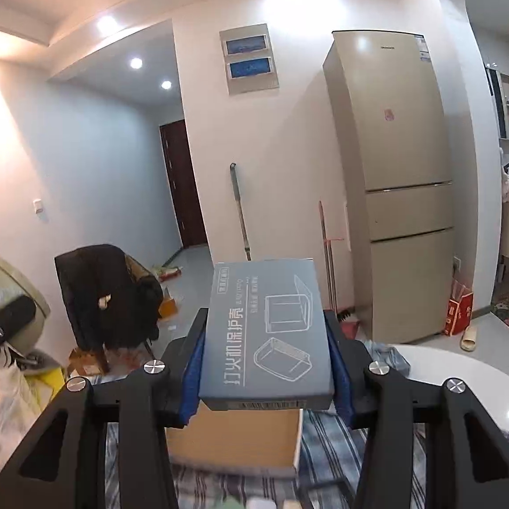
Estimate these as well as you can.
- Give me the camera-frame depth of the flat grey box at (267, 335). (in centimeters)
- 9.4 centimeters.
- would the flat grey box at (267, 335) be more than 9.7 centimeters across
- No.
